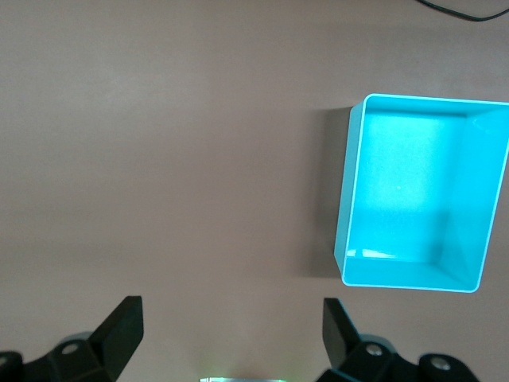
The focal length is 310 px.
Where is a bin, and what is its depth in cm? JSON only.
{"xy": [346, 207], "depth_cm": 53.9}
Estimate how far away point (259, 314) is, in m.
0.655
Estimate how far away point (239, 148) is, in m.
0.588
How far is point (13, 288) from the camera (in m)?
0.648
